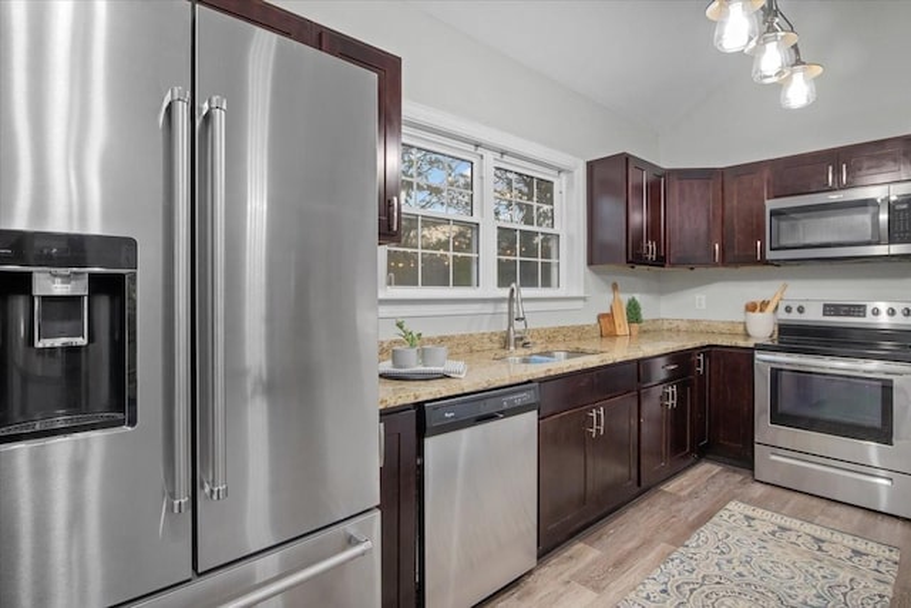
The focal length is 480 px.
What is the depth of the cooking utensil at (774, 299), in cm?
376.0
